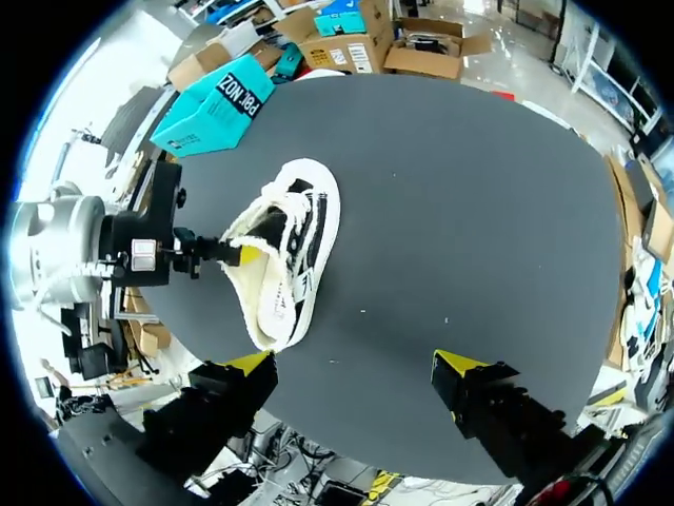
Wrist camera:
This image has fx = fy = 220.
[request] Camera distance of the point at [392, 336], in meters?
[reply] 0.264 meters
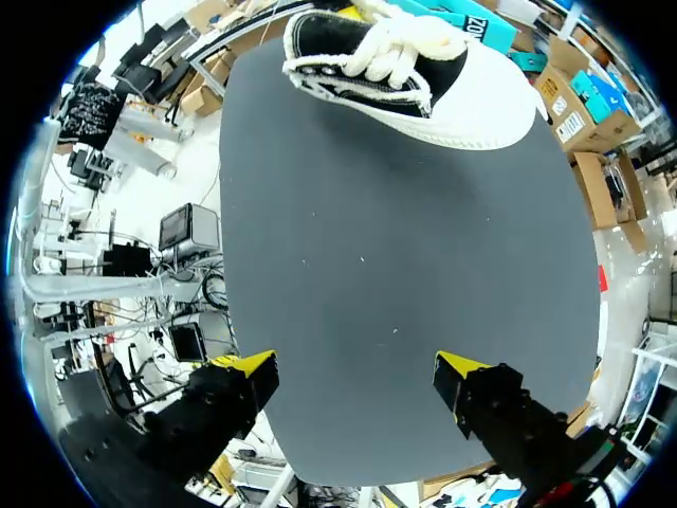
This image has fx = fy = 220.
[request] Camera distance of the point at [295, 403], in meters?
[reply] 0.302 meters
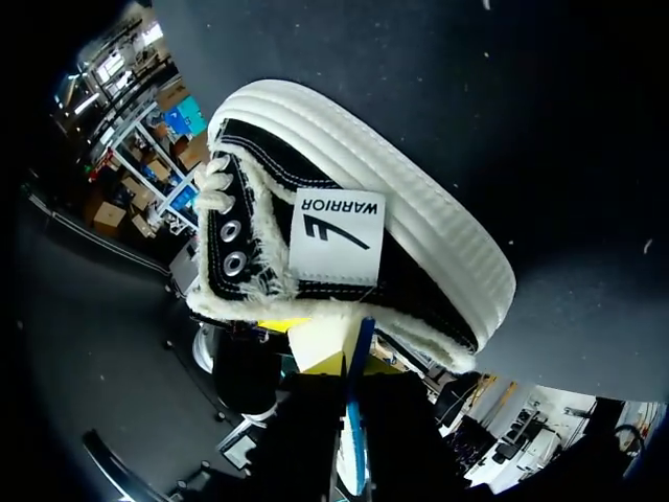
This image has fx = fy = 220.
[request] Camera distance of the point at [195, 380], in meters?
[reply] 2.473 meters
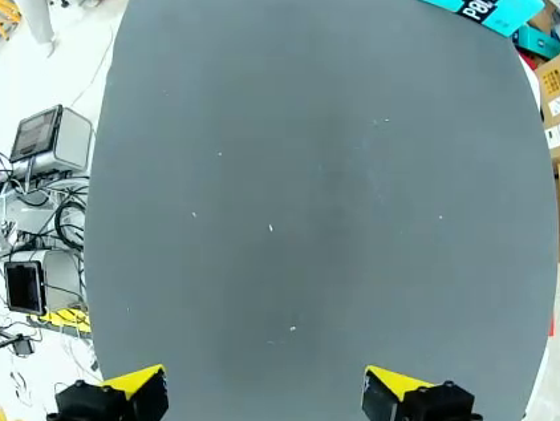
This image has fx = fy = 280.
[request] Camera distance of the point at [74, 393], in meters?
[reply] 0.053 meters
